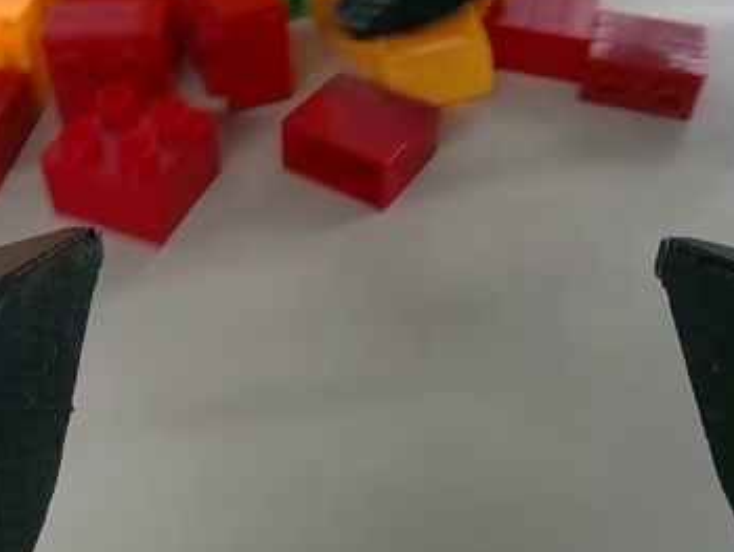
* **point-to-point distance the surface at <485, 173>–the surface at <378, 131>:** 3.3 centimeters
* **measured distance the surface at <460, 353> to the surface at <143, 122>:** 9.7 centimeters
* **the surface at <485, 173> camera range:** 22.2 centimeters
* **sensor-to-surface at <378, 131> distance:** 20.9 centimeters
